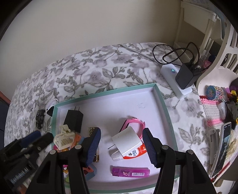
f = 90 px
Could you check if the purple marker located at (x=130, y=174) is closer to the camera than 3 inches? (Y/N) N
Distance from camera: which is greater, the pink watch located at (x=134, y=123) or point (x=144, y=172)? The pink watch located at (x=134, y=123)
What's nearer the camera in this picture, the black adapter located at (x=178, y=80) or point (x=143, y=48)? The black adapter located at (x=178, y=80)
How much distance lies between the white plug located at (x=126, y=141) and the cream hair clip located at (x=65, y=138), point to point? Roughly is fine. 5 inches
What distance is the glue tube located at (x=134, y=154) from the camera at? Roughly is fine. 6 inches
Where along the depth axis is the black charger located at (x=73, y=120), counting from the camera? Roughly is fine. 8 inches
